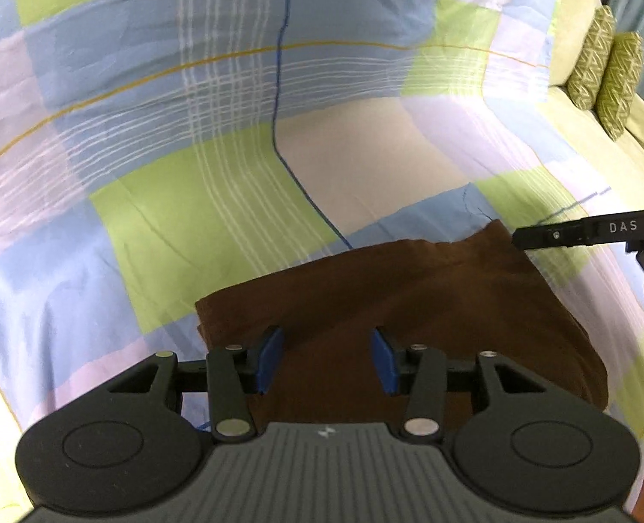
Which is closest to the camera between the spot at (277, 415) and the checked bed @ (157, 193)?
Measured from the camera, the closer of the spot at (277, 415) and the checked bed @ (157, 193) is the spot at (277, 415).
Which is closest to the camera between the spot at (135, 377) and the spot at (63, 300)?
Measured from the camera, the closer of the spot at (135, 377) and the spot at (63, 300) is the spot at (135, 377).
Which is closest to the camera between the spot at (285, 228) and the spot at (327, 281)?
Measured from the camera, the closer of the spot at (285, 228) and the spot at (327, 281) is the spot at (327, 281).
What's the spatial distance between the checked bed @ (157, 193) and the spot at (135, 377) (centimetres)?
A straight line from the checked bed @ (157, 193) to the spot at (135, 377) would be 16.6 centimetres long.
Tell me the distance from the camera to the spot at (567, 348). (in centimetres)
The camera depth at the spot at (567, 348) is 17.2 centimetres.
I'm wondering how far the spot at (567, 348) is from the spot at (63, 300). (in centimetres)
Measured point to point, the spot at (63, 300) and the spot at (567, 348) are 34.7 centimetres apart.
Q: distance between the spot at (327, 281) and the spot at (277, 415) (centimetres)?
The actual distance between the spot at (327, 281) and the spot at (277, 415) is close to 7.9 centimetres.
How far does the camera sit from the spot at (159, 252) (centimetres)?
Along the camera's viewing axis, the spot at (159, 252) is 18.8 centimetres out.
